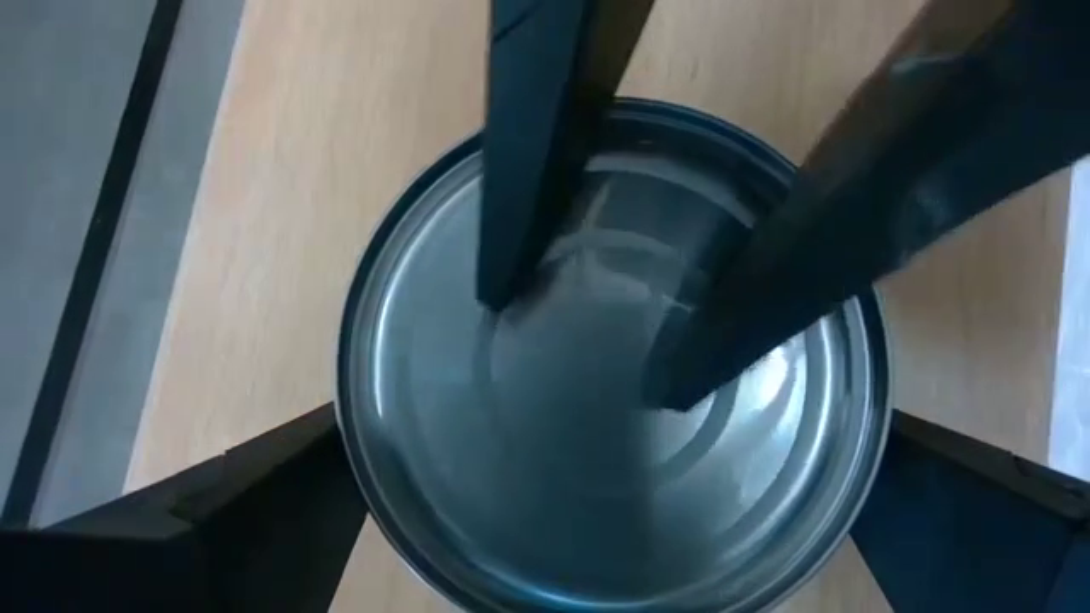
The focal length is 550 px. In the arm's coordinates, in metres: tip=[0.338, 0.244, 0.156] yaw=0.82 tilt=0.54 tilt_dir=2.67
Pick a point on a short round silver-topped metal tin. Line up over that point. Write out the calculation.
Short round silver-topped metal tin: at (613, 358)
Spot straight below the gripper: (601, 408)
Error right in the picture ≈ 0.004 m
Error up in the picture ≈ 0.008 m
Picture right, in the arm's axes = (cos(yaw), sin(yaw)) = (cos(0.82), sin(0.82)) = (0.682, 0.731)
Picture up, in the arm's axes = (-sin(yaw), cos(yaw)) = (-0.731, 0.682)
Move = error right * picture right + error up * picture up = 0.004 * (0.682, 0.731) + 0.008 * (-0.731, 0.682) = (-0.003, 0.008) m
Target = tip + move = (0.338, 0.244) + (-0.003, 0.008) = (0.335, 0.252) m
Distance to move = sqrt((-0.003)^2 + 0.008^2) = 0.009 m
Lined up to begin with (within 0.02 m)? 0.009 < 0.02, so yes
